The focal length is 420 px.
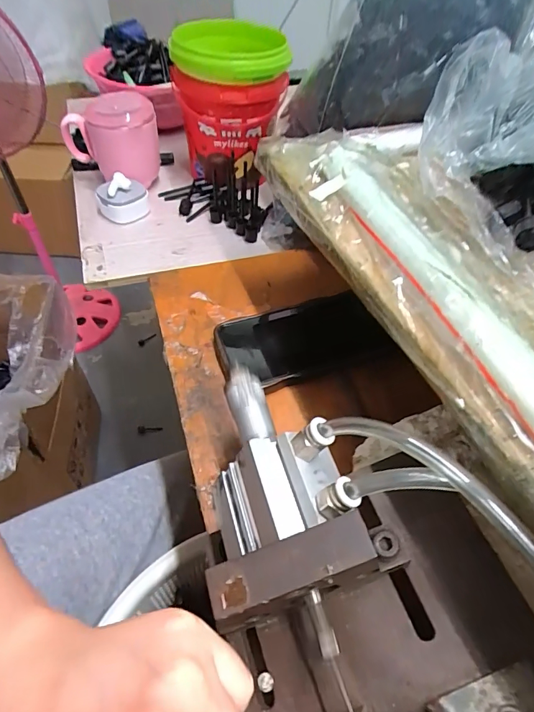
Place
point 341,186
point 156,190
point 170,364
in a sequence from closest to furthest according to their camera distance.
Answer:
point 341,186, point 170,364, point 156,190

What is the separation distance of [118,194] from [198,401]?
0.942 feet

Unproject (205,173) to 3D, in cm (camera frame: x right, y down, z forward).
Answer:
(-7.9, -23.5, 53.3)

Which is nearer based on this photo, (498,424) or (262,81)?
(498,424)

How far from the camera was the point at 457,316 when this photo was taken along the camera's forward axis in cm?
19.9

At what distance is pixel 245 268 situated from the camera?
1.450 feet

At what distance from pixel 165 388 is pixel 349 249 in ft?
3.367

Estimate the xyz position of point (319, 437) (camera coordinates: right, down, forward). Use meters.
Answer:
(0.026, 0.040, 0.204)

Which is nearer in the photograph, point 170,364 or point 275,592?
point 275,592

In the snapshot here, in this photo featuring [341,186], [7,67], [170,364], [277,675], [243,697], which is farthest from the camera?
[7,67]

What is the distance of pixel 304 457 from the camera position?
211 millimetres

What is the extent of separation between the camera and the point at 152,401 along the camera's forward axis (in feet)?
3.860

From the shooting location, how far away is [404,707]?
19.2cm

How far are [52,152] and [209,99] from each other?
105.6 cm

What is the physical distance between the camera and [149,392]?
1201 mm

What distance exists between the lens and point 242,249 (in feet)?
1.570

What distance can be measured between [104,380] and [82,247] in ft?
2.745

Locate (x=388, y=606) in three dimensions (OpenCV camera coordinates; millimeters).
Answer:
(62, 128, 214)

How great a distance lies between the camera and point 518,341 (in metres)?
0.186

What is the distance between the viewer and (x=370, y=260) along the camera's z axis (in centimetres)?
24.4

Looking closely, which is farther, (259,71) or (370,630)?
(259,71)

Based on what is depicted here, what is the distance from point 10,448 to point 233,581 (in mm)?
554

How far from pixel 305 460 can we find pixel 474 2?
433mm
